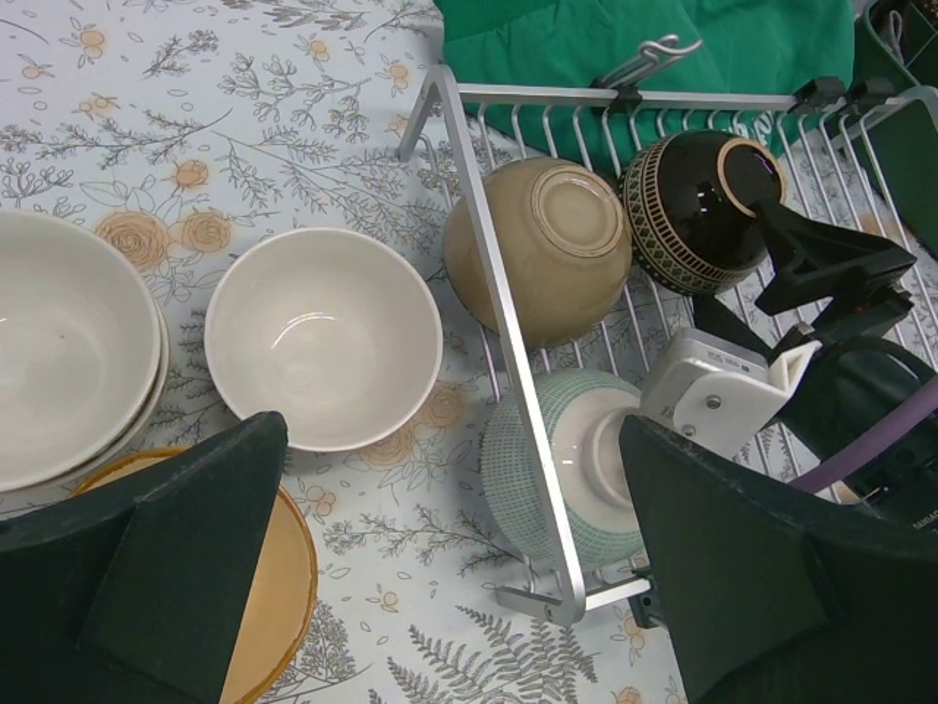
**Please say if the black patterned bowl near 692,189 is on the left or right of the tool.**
right

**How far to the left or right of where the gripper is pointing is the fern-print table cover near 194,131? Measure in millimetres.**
165 to the left

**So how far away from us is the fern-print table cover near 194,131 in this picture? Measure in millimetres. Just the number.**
356

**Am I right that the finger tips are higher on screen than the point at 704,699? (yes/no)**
Yes

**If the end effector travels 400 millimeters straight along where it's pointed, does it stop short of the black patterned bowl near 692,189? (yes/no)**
No

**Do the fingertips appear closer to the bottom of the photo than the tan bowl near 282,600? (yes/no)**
No

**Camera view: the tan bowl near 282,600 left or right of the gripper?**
left

